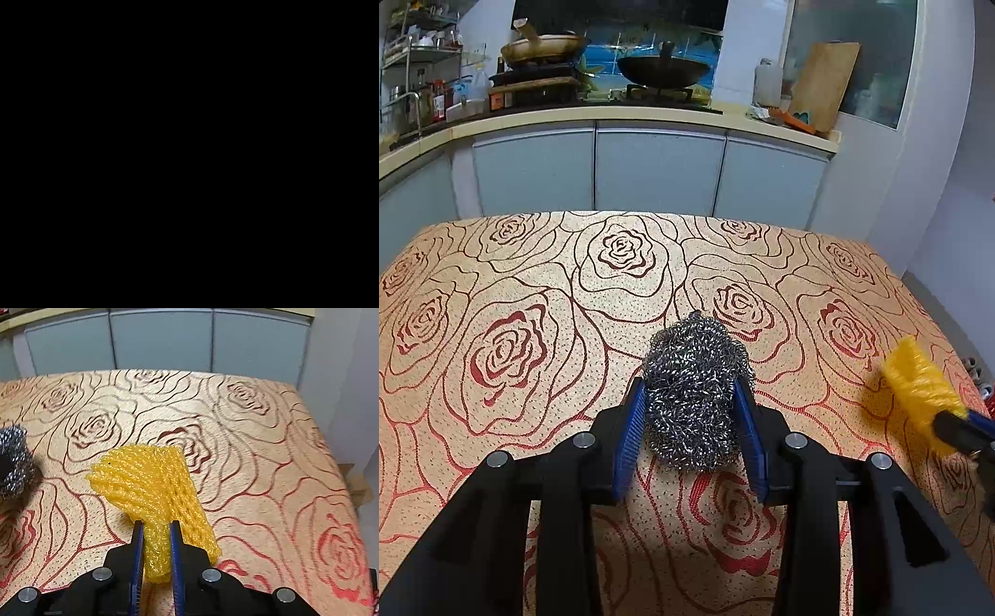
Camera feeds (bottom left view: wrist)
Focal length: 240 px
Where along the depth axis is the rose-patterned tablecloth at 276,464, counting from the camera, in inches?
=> 8.4 inches.
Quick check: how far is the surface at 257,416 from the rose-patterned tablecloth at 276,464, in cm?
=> 7.9 centimeters.
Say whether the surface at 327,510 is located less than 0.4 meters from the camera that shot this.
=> Yes.
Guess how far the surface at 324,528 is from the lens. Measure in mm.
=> 165 millimeters.
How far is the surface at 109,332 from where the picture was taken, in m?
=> 0.745 meters.
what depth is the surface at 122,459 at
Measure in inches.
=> 5.1 inches.
